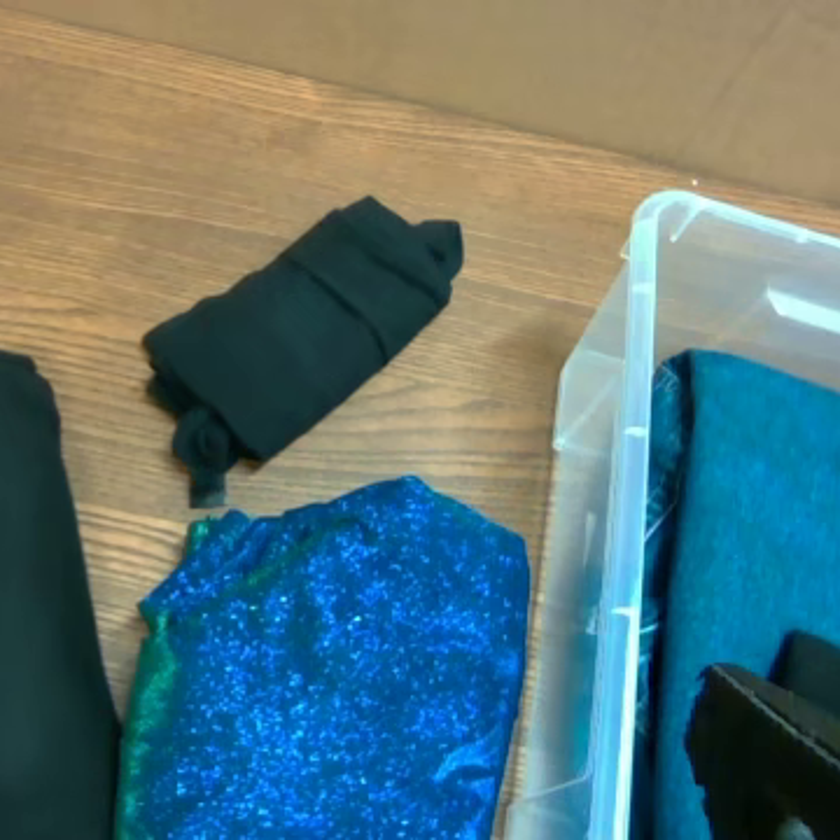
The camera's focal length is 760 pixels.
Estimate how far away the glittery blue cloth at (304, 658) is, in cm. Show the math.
True span: about 17.6 cm
Edge pixels: (142, 660), (527, 657)
Span in pixels = sqrt((527 - 142)^2 + (660 - 657)^2) = 385 px
Depth = focal length * true span / span in pixels = 760 * 17.6 / 385 = 34.7 cm
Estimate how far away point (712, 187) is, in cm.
61.0
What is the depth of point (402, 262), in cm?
46.5
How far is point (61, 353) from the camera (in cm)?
44.9
